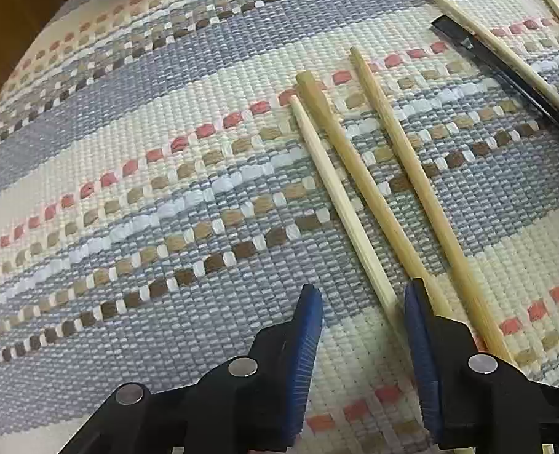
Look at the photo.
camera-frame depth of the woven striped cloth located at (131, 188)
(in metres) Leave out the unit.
0.158
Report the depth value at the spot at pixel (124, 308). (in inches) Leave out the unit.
5.6
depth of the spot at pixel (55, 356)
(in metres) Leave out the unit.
0.143
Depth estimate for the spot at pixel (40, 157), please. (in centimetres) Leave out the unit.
17.5
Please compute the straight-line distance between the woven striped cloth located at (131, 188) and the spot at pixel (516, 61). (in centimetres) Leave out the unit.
18.9
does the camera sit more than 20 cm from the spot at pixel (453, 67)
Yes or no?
no
